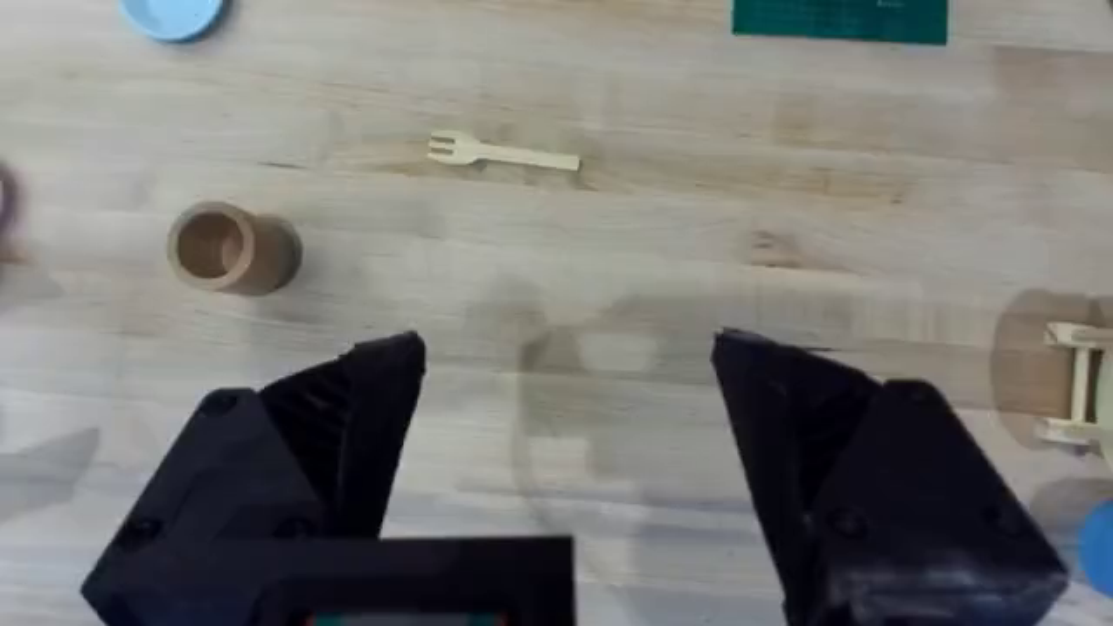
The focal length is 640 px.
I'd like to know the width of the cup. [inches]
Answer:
2.2 in
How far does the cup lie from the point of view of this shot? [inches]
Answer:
17.5 in
